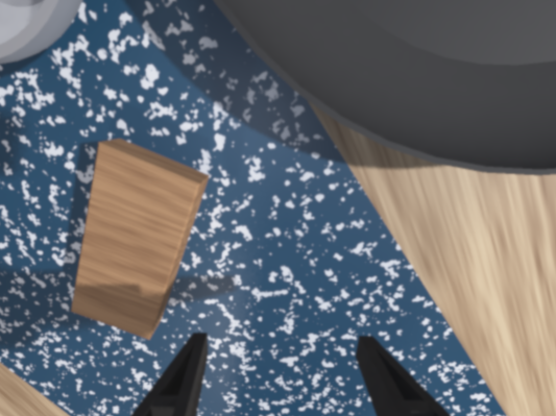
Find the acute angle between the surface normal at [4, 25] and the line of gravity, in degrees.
39
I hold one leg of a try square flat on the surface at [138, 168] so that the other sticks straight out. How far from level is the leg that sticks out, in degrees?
89
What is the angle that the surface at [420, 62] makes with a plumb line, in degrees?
68
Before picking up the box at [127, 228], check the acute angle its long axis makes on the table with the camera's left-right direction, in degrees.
67
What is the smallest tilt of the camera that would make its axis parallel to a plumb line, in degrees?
18
